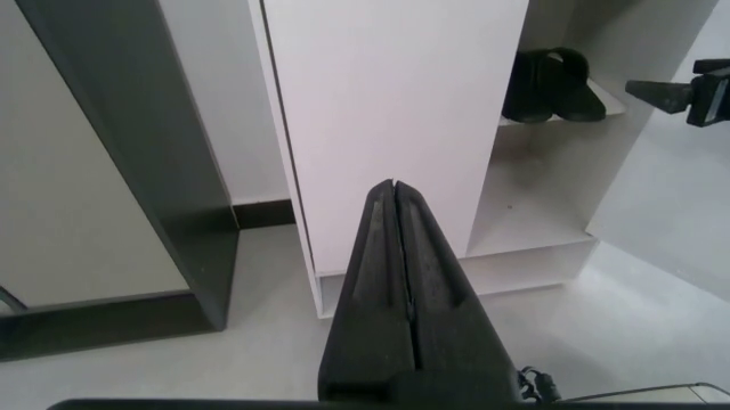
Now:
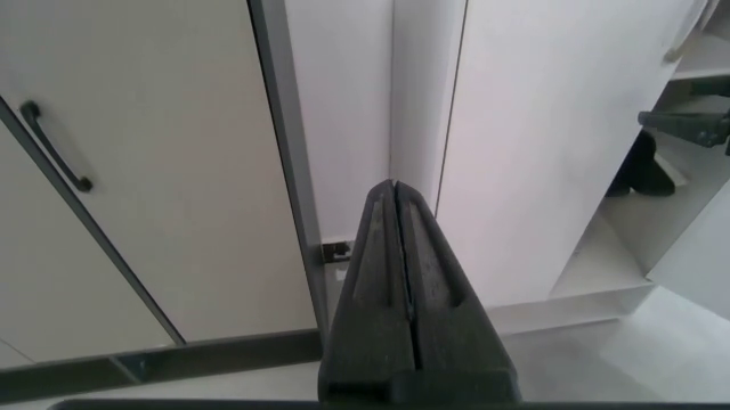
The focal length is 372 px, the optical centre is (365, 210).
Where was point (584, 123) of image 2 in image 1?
out of view
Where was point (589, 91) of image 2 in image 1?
out of view
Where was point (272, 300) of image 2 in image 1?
[115, 251]
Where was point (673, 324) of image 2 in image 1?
[625, 289]
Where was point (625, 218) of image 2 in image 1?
[565, 165]
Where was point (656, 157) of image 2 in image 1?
[588, 82]
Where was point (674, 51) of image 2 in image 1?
out of view
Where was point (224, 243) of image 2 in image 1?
[12, 168]
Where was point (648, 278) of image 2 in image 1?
[587, 232]
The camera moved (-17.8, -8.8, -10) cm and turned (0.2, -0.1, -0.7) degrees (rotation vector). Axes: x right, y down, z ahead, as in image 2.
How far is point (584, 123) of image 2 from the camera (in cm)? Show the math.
Match in image 1: out of view, so can't triangulate
Depth ~ 41.6 cm
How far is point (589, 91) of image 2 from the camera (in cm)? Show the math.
Match in image 1: out of view, so can't triangulate
Depth ~ 38.7 cm
